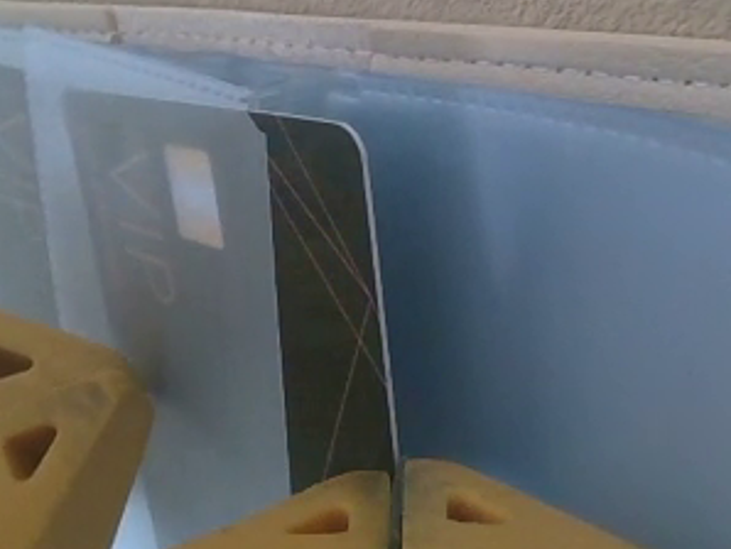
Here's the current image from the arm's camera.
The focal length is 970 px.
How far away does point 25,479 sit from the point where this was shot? 4.2 inches
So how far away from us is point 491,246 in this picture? 3.4 inches
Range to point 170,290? 4.5 inches
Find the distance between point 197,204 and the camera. 4.1 inches
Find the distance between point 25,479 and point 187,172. 1.5 inches
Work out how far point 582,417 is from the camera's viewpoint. 3.4 inches
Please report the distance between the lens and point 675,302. 3.0 inches
